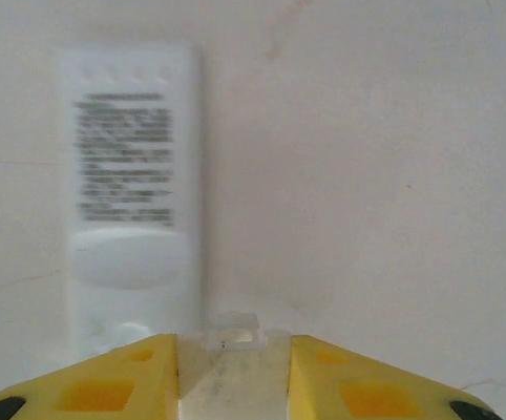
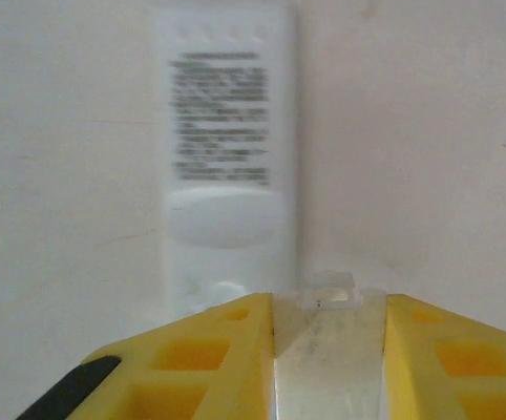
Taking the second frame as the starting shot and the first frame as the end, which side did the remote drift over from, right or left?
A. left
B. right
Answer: B
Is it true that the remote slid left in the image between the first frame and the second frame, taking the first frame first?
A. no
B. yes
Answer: A
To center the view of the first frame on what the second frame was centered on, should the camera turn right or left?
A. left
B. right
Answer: A
